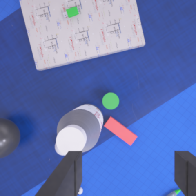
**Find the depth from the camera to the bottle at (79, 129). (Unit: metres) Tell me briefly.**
The bottle at (79, 129) is at a depth of 0.196 metres.

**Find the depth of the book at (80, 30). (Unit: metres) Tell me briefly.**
The book at (80, 30) is at a depth of 0.312 metres.

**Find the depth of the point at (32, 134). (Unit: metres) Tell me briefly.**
The point at (32, 134) is at a depth of 0.345 metres.

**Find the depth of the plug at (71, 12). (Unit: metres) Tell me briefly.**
The plug at (71, 12) is at a depth of 0.305 metres.

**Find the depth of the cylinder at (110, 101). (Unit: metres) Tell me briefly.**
The cylinder at (110, 101) is at a depth of 0.303 metres.

